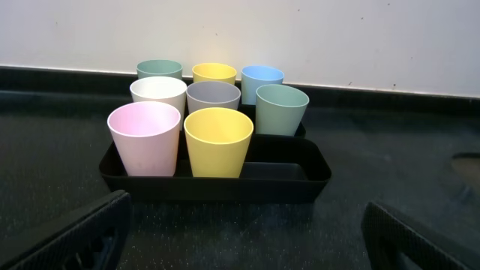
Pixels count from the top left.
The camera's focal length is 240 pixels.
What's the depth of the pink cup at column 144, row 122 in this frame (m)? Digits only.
0.289

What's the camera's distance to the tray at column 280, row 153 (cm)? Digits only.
34.6

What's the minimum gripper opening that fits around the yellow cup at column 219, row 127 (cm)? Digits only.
6.4

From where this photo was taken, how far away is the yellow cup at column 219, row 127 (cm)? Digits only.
29.6

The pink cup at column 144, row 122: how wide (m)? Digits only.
0.064

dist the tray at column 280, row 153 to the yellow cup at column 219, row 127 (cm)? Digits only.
10.4

